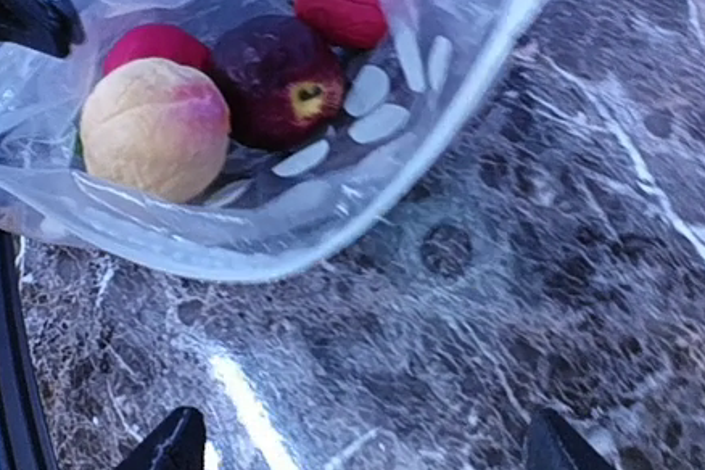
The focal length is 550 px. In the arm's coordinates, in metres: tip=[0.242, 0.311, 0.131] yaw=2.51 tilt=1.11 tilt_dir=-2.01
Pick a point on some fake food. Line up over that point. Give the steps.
Fake food: at (279, 78)
Spot straight below the gripper: (481, 468)
Gap right in the picture ≈ -0.070 m
Gap up in the picture ≈ 0.178 m
Picture right, in the arm's axes = (cos(yaw), sin(yaw)) = (cos(2.51), sin(2.51)) = (-0.807, 0.590)
Picture up, in the arm's axes = (-sin(yaw), cos(yaw)) = (-0.590, -0.807)
Move = gap right × picture right + gap up × picture up = -0.070 × (-0.807, 0.590) + 0.178 × (-0.590, -0.807) = (-0.049, -0.185) m
Goal = tip + move = (0.242, 0.311) + (-0.049, -0.185) = (0.193, 0.126) m
Distance to move = √((-0.049)² + (-0.185)²) = 0.191 m
Already lined up (within 0.02 m)? 0.191 ≥ 0.02, so no
